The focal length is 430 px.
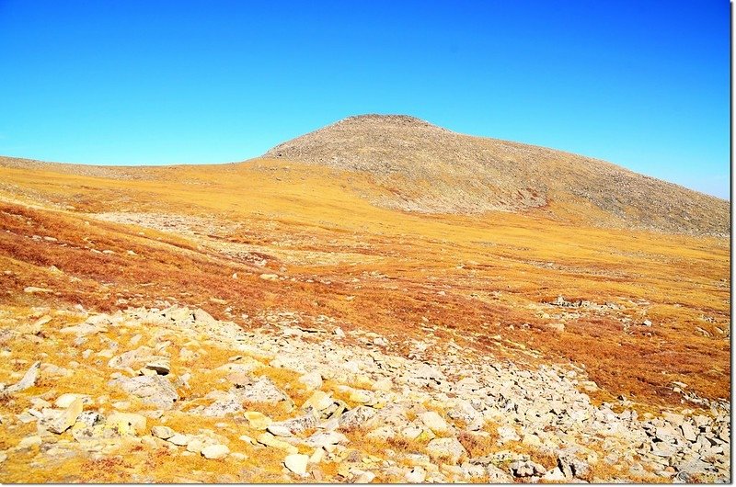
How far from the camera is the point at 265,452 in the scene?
31.3ft

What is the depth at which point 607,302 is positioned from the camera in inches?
1383

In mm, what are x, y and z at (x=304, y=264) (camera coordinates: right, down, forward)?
(-6637, 2149, 44250)

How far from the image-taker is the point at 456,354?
19547 mm

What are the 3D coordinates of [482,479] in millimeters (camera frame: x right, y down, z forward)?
(2710, 5583, 10086)

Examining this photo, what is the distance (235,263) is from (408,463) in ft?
96.7

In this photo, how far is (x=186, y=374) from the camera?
1287cm

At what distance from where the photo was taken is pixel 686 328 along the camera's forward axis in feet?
98.5

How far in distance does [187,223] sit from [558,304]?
48497mm

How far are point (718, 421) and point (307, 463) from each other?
623 inches

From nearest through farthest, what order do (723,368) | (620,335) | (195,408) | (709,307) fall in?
(195,408) < (723,368) < (620,335) < (709,307)

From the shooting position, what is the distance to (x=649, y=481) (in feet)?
36.4

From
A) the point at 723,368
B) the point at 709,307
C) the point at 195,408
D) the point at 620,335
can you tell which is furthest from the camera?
the point at 709,307

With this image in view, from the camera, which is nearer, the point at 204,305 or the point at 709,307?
the point at 204,305

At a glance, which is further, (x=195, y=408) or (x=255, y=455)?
(x=195, y=408)

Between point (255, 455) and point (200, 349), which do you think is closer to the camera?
point (255, 455)

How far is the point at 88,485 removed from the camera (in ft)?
23.9

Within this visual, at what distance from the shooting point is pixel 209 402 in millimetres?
11539

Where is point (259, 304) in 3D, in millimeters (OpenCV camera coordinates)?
(-5523, 3126, 21781)

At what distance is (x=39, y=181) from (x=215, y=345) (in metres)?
77.3

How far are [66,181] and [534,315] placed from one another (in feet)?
272

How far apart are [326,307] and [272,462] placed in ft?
46.8

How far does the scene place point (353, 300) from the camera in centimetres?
2648
